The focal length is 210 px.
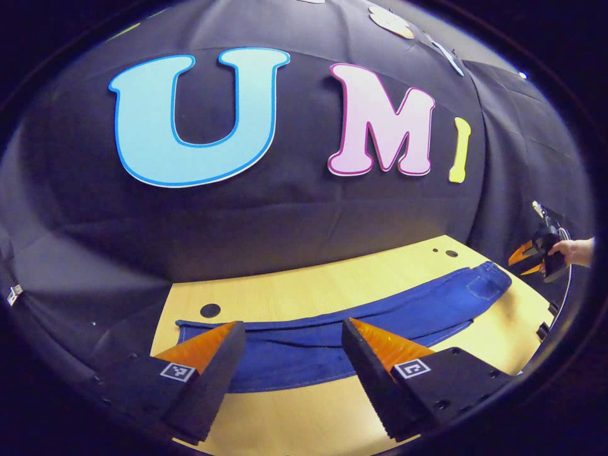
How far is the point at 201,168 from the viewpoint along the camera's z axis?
30.8 centimetres

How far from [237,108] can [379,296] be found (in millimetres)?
565

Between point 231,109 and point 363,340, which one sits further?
point 231,109

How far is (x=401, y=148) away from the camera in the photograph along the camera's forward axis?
0.44 m

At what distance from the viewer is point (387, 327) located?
1.176ft

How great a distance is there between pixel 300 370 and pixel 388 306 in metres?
0.26

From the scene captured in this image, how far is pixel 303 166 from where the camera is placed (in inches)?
15.49

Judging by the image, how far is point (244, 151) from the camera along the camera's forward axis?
32.4 centimetres

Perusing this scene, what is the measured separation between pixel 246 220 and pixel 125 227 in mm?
285

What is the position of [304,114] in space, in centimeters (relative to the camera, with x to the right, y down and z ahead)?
(0.4, -24.7, 33.1)

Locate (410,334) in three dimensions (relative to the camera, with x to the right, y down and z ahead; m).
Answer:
(0.232, 0.254, 0.331)

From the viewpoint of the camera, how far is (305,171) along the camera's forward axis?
0.40 m

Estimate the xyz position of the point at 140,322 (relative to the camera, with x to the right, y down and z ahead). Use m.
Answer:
(-0.445, 0.296, 0.362)

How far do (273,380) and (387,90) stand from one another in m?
0.72

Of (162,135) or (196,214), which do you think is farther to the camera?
(196,214)

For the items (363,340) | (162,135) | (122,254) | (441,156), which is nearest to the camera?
(363,340)

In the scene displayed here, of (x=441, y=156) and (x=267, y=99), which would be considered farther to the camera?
(x=441, y=156)

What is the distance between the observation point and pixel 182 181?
0.30 meters

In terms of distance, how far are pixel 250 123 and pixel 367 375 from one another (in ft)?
1.29

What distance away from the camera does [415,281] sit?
20.42 inches

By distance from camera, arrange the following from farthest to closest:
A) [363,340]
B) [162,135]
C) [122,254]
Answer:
[122,254] → [162,135] → [363,340]

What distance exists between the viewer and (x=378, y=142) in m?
0.41

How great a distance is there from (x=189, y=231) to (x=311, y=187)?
28.6 cm
